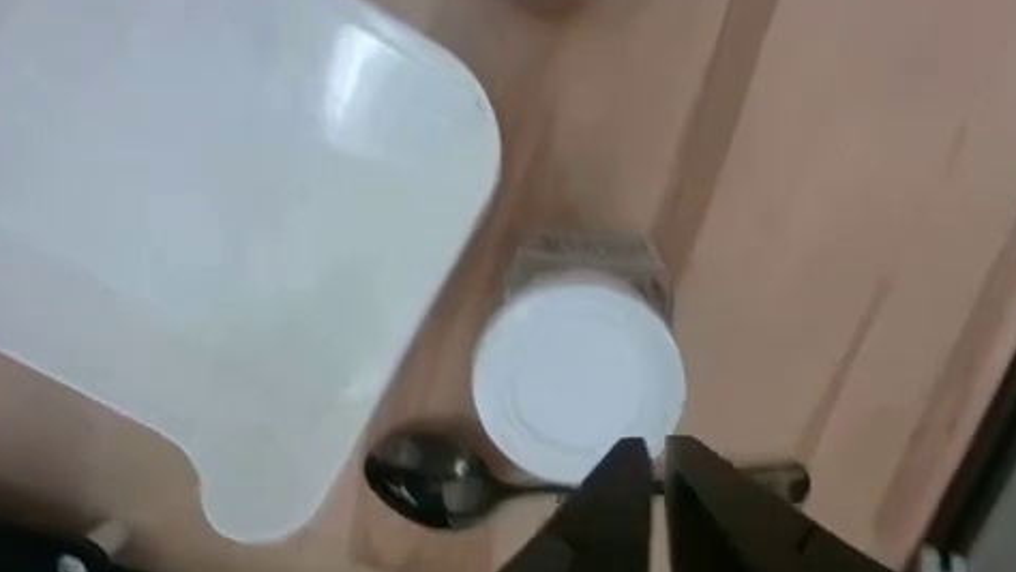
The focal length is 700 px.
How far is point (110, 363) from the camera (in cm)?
21.5
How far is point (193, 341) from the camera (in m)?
0.242
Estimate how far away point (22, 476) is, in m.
0.270
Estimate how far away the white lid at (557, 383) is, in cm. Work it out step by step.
Actual size ≈ 4.3 cm
Edge pixels: (480, 411), (674, 343)
Size in pixels = √((674 - 480)² + (411 - 343)²) = 206 px
Distance from the camera = focal length × actual size / size in pixels = 700 × 4.3 / 206 = 14.6 cm
